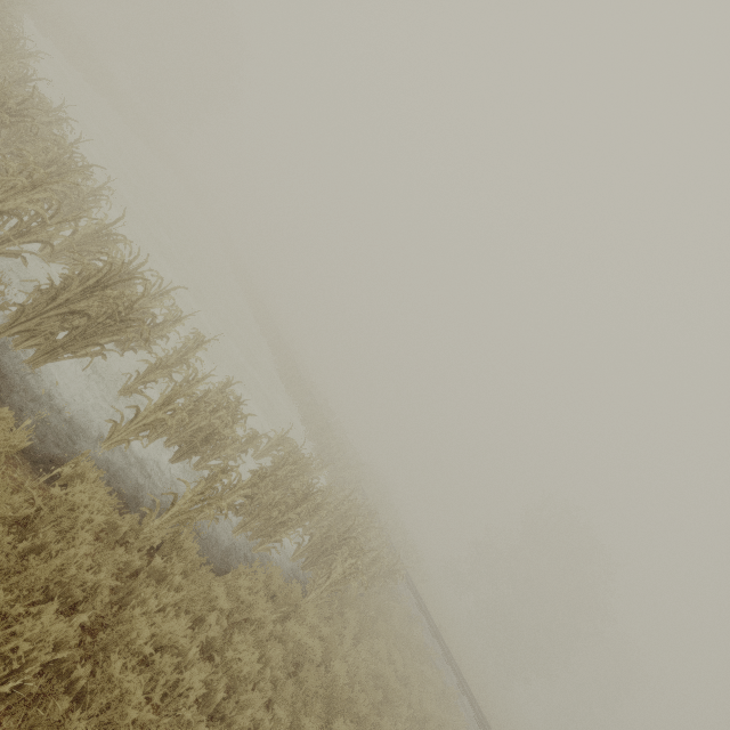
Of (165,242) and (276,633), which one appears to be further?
(165,242)

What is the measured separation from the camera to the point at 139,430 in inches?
233

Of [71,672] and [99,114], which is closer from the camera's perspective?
[71,672]

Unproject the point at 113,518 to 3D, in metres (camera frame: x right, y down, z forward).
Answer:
(-3.09, 1.88, 4.48)

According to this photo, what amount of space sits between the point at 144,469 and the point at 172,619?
292 centimetres

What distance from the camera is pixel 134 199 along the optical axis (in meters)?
20.8

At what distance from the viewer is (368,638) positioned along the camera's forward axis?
10.5 m

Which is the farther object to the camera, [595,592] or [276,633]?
[595,592]

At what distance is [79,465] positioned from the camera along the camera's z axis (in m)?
4.77

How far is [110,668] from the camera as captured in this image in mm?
3291

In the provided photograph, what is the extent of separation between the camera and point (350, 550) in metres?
9.98

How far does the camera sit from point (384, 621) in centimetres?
1279

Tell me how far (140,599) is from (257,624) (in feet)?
9.19

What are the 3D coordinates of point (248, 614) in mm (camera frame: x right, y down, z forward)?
(-1928, 4110, 6020)

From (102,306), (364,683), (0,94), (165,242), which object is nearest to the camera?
(102,306)

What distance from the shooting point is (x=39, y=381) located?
18.1 feet

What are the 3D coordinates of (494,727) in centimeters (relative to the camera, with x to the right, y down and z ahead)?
(728, 2037, 2053)

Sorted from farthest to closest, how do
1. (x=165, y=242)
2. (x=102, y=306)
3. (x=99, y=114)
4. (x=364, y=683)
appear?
(x=99, y=114) > (x=165, y=242) > (x=364, y=683) > (x=102, y=306)
